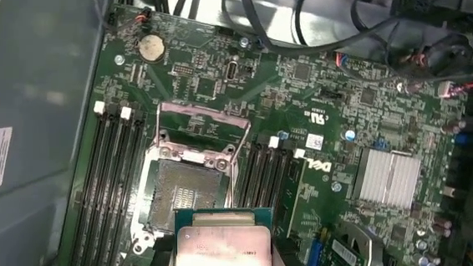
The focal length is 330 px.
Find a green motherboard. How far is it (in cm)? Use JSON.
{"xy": [322, 125], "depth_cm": 27.4}
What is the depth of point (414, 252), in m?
0.279
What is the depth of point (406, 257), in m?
0.278
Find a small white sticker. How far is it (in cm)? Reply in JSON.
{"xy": [1, 136], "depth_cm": 15.7}
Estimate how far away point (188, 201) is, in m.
0.269
